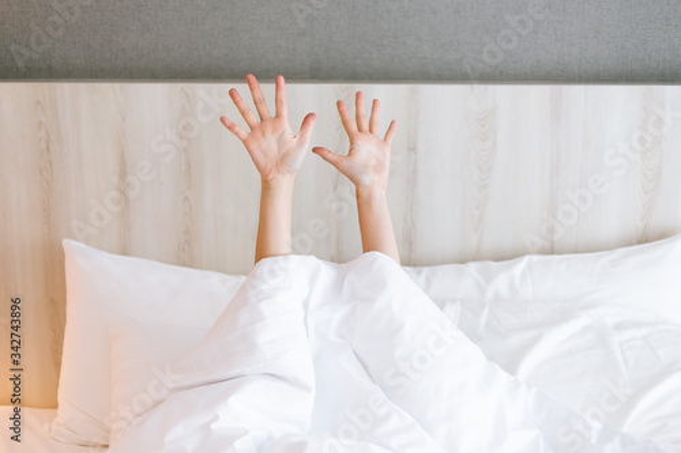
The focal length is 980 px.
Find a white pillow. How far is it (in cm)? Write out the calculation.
Location: (127, 299)
Endpoints: (51, 433), (168, 267)
Apparent size = √((168 - 51)² + (433 - 267)²) = 203 px
Real size ≈ 37.0 cm
Depth = focal length · real size / apparent size = 980 · 37.0 / 203 = 178.6 cm
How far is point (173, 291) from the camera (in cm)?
181.2
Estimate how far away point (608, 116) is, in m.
1.932
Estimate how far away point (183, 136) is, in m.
1.880
